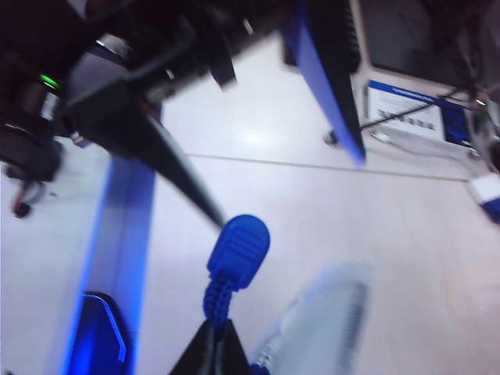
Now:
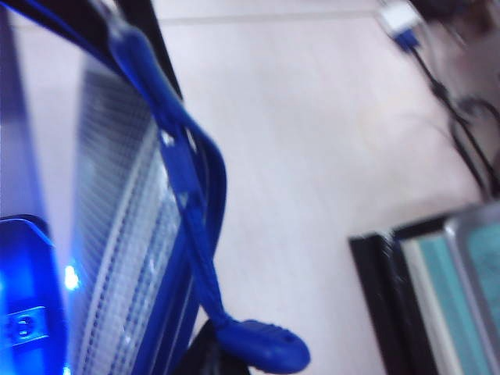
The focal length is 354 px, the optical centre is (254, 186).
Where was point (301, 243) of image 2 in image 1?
out of view
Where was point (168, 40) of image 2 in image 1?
[272, 178]
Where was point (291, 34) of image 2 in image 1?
[381, 189]
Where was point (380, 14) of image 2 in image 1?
[470, 183]
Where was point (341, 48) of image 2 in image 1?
[428, 208]
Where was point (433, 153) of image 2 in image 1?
out of view
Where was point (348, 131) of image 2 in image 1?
[429, 291]
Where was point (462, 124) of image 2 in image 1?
out of view
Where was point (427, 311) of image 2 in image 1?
out of view
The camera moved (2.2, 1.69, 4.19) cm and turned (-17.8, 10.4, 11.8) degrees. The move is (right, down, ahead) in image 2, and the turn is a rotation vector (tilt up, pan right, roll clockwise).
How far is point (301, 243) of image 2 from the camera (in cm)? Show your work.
In image 1: out of view, so can't triangulate
Estimated depth ~ 42.8 cm
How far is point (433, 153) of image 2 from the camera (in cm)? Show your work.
In image 1: out of view, so can't triangulate
Estimated depth ~ 52.1 cm
